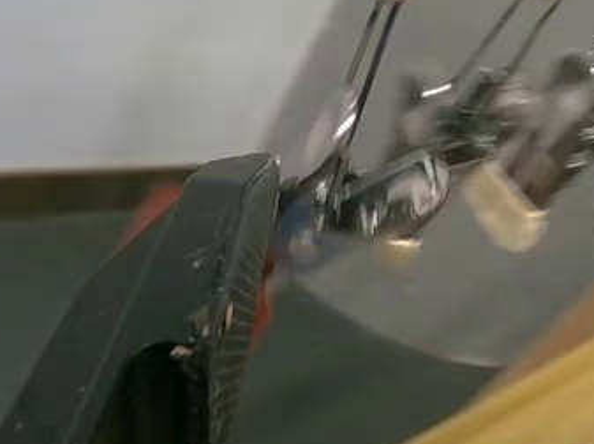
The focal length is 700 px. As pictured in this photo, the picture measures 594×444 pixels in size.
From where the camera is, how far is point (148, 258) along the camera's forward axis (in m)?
0.073

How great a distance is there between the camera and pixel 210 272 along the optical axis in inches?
2.75

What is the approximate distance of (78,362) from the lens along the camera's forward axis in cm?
6.4

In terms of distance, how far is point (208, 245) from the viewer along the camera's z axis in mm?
73

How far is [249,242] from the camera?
0.080m

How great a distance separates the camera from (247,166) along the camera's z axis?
0.293ft

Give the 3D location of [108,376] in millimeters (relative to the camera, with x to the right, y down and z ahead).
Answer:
(-15, 13, 62)

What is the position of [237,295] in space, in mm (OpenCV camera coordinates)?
(-6, 7, 74)

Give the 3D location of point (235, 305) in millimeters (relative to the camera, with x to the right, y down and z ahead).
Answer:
(-6, 8, 73)

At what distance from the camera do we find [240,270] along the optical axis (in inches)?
2.94

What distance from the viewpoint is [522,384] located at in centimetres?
38.3

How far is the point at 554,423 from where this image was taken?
0.368 metres
